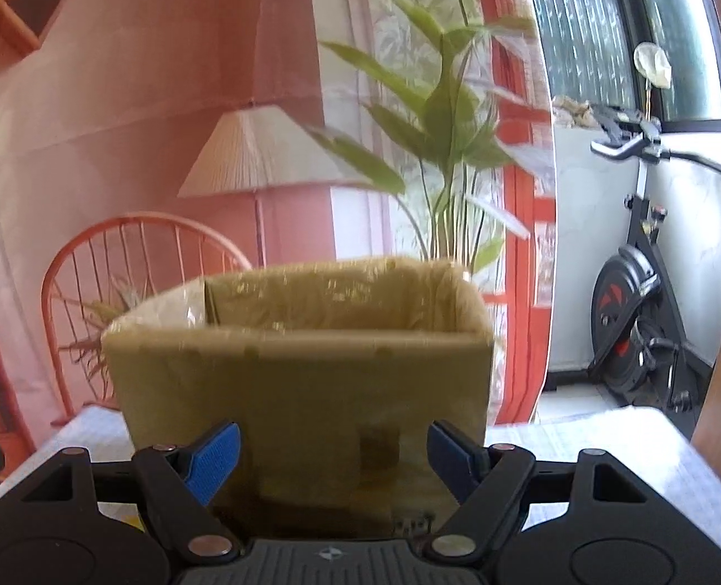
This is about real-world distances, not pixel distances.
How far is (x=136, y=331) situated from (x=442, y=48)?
57.1 cm

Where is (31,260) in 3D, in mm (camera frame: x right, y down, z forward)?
(-533, -65, 523)

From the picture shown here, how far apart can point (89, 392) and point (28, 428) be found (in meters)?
0.18

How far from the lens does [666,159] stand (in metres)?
0.96

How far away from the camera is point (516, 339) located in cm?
69.3

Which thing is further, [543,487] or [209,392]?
[209,392]

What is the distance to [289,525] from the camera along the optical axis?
0.998ft

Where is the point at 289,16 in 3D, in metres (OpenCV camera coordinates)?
(-0.095, -0.408, 0.505)

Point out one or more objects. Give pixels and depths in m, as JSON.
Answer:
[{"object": "open cardboard box", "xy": [301, 367], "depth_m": 0.259}]

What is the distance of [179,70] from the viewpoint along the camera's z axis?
49.9 cm

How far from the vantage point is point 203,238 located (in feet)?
1.88

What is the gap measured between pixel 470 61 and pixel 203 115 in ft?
1.35

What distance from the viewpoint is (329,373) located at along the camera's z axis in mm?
258

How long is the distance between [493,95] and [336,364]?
535mm

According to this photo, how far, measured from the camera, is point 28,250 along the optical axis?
1.695 feet

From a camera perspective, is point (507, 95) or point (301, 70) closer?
point (301, 70)

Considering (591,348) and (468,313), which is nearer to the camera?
(468,313)

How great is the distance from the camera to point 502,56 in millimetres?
568
